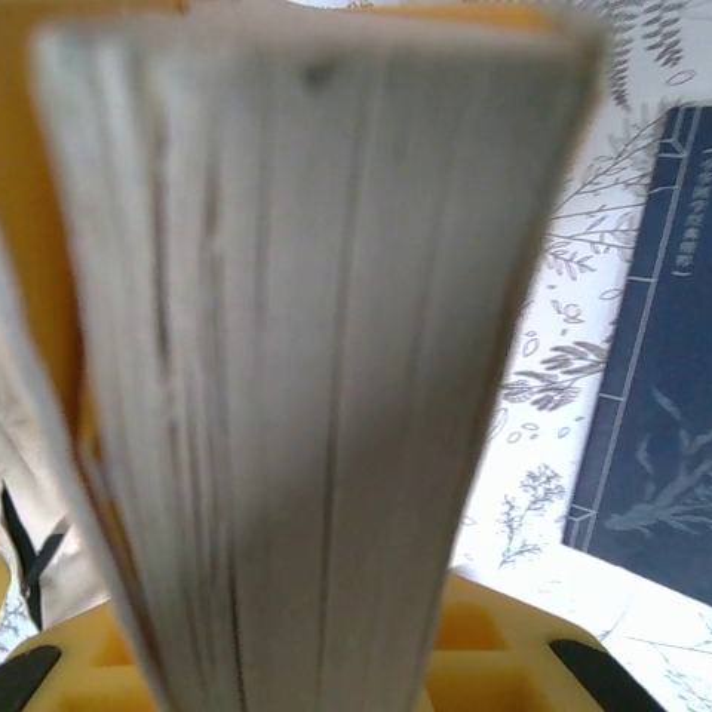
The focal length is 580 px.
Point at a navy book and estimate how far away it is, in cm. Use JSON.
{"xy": [684, 356], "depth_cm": 22.2}
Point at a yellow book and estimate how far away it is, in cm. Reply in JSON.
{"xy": [291, 341], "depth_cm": 4.8}
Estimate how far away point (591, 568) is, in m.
0.251
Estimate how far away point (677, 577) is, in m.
0.222
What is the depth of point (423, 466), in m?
0.054
